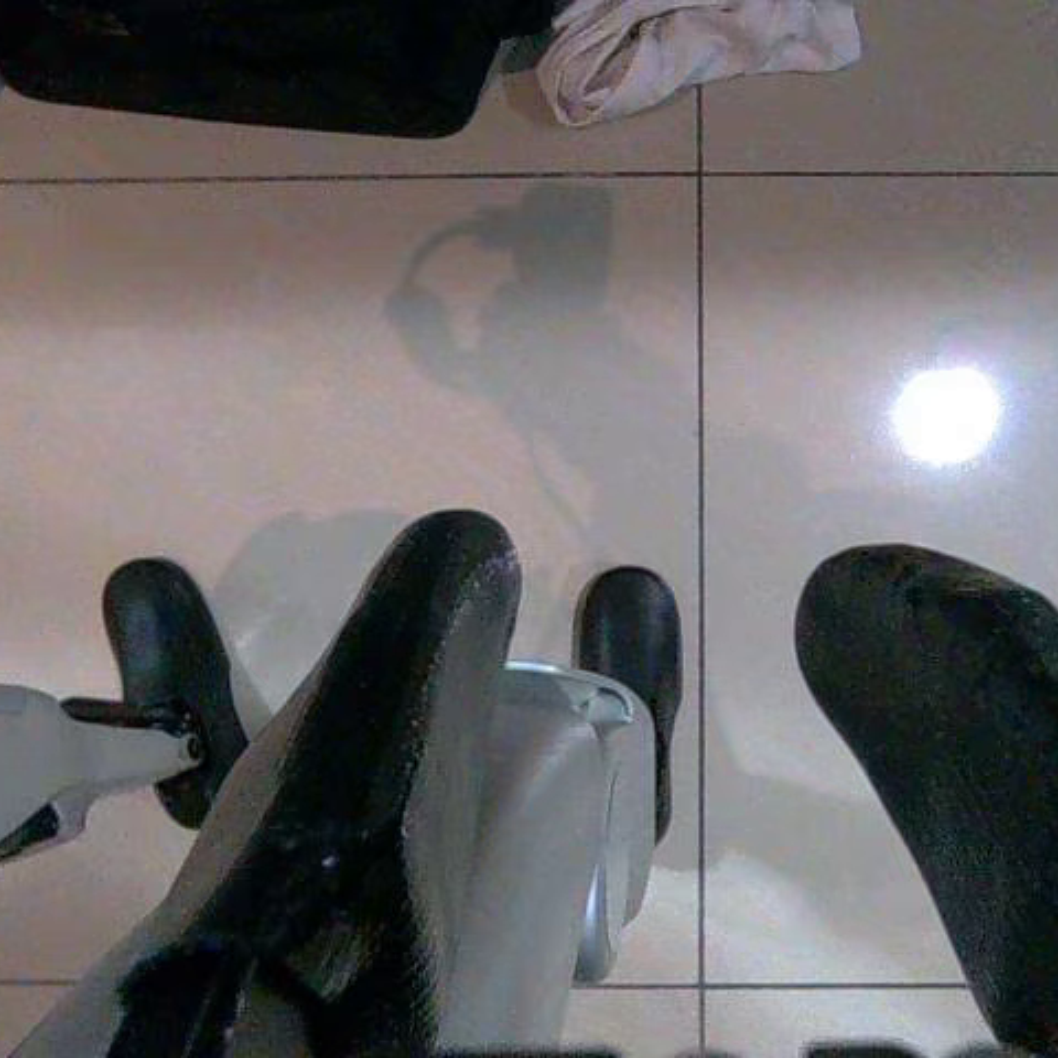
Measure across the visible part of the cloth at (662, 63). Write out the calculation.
Actual size ≈ 21.6 cm
Edge pixels: (538, 63), (854, 63)
Size in pixels = 854 - 538 = 316 px
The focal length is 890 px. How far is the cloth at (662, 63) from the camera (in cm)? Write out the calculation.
Depth = focal length * actual size / size in pixels = 890 * 21.6 / 316 = 60.8 cm
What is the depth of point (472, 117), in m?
0.619
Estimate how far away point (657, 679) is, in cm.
60.1
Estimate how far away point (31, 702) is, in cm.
44.1
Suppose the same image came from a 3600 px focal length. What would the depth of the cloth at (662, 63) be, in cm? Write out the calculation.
Depth = focal length * actual size / size in pixels = 3600 * 21.6 / 316 = 246.1 cm
